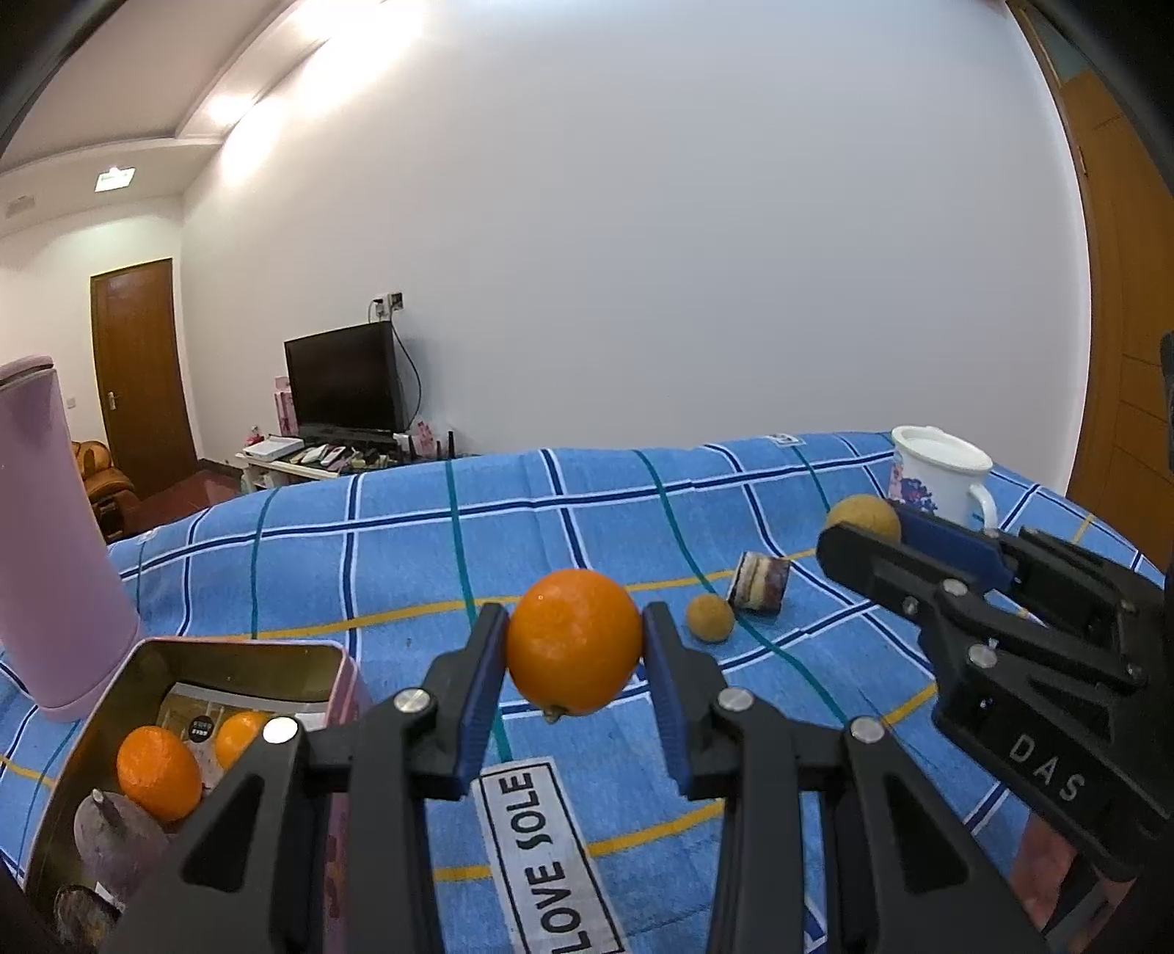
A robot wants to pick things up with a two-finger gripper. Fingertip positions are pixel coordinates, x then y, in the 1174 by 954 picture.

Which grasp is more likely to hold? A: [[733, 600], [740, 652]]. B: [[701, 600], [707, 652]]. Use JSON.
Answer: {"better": "B", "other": "slips"}

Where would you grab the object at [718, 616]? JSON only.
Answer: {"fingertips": [[677, 627], [740, 621]]}

